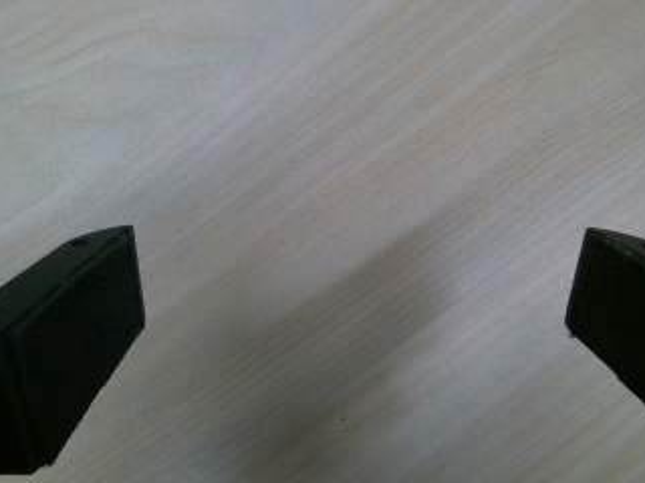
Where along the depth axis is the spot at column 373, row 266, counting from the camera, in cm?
13
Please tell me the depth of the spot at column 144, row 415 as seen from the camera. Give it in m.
0.12
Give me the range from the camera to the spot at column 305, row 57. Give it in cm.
13
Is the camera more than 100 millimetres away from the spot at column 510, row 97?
Yes
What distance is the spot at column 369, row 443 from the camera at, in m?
0.13
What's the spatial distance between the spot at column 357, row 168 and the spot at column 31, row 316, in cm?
9
